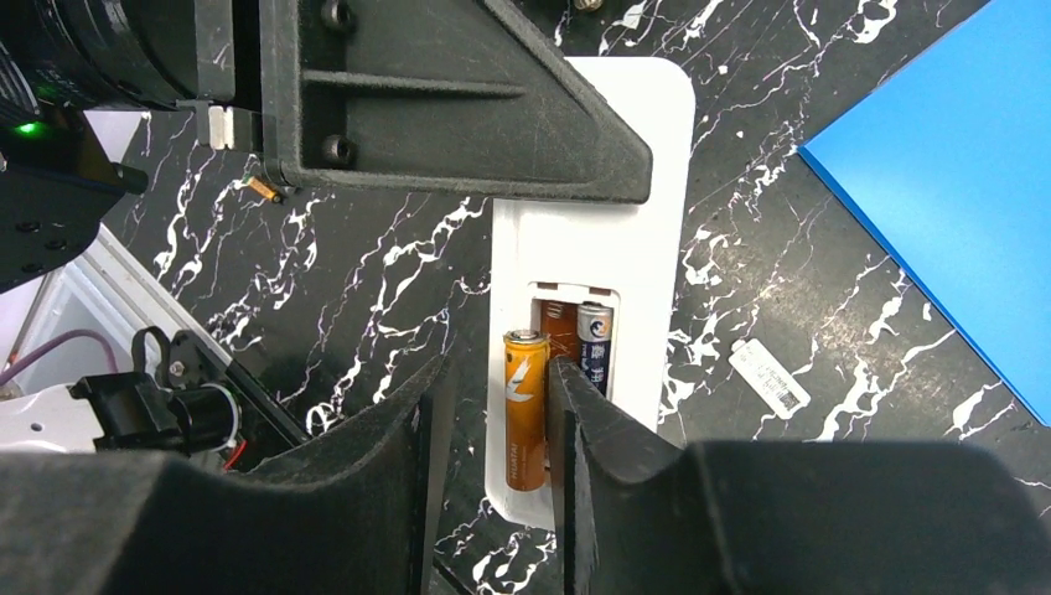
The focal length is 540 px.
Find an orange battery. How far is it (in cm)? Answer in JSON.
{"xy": [527, 346], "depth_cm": 13.9}
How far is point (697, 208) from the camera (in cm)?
38.5
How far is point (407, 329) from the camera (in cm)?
46.4
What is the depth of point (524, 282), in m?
0.138
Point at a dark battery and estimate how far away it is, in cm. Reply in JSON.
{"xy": [593, 315], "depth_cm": 13.4}
